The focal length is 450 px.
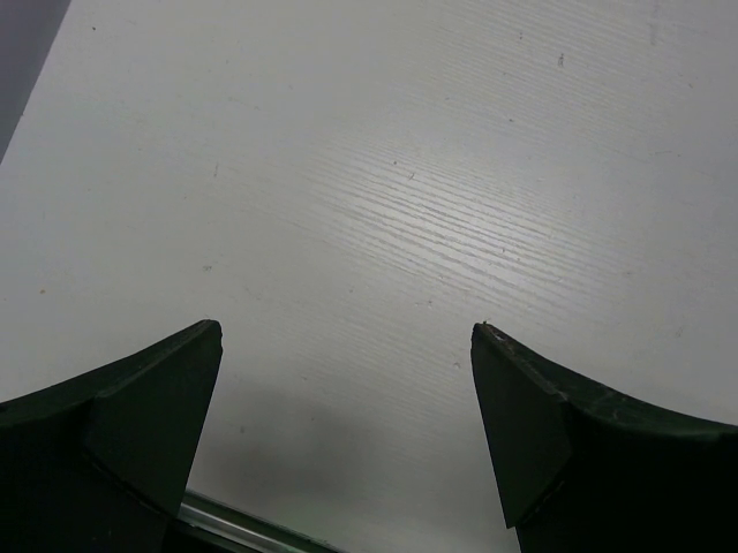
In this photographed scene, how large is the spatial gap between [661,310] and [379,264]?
18.1 cm

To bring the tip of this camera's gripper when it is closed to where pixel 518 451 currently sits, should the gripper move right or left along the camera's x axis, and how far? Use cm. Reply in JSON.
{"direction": "right", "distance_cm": 4.2}

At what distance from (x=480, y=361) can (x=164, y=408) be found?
8.8 centimetres

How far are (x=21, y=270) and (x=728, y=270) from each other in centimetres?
45.7

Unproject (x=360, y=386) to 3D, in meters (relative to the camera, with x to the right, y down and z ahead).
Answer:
(0.000, 0.066, 0.285)

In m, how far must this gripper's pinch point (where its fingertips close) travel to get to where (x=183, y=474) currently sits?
0.062

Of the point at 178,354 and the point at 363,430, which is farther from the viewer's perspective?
the point at 363,430

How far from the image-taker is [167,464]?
110 mm

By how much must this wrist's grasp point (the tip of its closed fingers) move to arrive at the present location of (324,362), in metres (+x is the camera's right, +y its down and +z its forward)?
(-0.017, 0.035, 0.136)

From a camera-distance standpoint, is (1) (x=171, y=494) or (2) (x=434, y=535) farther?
(2) (x=434, y=535)

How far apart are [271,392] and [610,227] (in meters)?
0.241

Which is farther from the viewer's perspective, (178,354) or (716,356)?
(716,356)

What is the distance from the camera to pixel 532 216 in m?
0.290

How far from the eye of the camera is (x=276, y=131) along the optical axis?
29.5 centimetres

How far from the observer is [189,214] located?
0.959 feet

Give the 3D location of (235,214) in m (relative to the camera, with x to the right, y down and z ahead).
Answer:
(-0.080, -0.043, 0.292)

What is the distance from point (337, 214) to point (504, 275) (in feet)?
0.372

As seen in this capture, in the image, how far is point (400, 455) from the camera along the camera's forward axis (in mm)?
282

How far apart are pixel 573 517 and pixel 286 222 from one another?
0.243 metres

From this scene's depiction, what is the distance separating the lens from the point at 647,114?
0.960 feet

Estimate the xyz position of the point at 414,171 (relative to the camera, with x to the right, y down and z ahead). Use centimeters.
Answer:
(3.5, -7.1, 29.2)

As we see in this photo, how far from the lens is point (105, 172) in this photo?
295 mm

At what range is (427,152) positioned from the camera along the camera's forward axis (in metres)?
0.293

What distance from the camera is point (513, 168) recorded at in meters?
0.291

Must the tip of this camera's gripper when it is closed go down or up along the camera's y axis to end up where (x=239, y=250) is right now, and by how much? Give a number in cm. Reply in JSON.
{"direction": "up", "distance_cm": 3.6}
